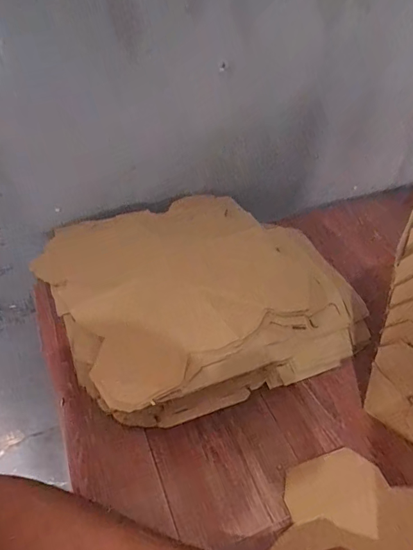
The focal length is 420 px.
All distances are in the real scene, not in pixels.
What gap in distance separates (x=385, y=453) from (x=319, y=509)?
0.090 m

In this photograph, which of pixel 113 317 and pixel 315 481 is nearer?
pixel 315 481

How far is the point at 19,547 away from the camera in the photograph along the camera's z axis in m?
0.308

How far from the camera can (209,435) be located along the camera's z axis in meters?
0.420

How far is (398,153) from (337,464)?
57.5 cm

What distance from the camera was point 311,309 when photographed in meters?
0.468

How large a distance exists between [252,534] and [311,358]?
0.604ft

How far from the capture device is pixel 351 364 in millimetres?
483

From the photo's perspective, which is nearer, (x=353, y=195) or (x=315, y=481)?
(x=315, y=481)

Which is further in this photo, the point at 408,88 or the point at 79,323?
the point at 408,88

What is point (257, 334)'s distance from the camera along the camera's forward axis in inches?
16.49

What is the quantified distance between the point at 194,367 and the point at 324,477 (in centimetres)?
15.5

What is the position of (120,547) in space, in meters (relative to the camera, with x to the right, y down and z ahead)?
(-0.064, 0.202, 0.313)

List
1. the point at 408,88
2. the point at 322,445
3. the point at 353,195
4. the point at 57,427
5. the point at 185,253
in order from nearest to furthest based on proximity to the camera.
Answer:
the point at 322,445 < the point at 185,253 < the point at 408,88 < the point at 353,195 < the point at 57,427

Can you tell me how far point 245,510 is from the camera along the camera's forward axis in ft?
1.211

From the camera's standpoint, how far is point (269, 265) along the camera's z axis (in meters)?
0.493

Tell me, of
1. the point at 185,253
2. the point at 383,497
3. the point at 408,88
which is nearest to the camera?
the point at 383,497

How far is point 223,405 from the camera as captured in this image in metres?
0.439

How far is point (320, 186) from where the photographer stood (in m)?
0.752

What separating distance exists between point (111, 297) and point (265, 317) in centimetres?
16.4

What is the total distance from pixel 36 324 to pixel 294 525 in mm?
508

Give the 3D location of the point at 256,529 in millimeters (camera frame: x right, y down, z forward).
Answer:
(42, 217, 359)

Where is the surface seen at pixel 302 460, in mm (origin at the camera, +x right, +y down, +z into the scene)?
(91, 176, 399)
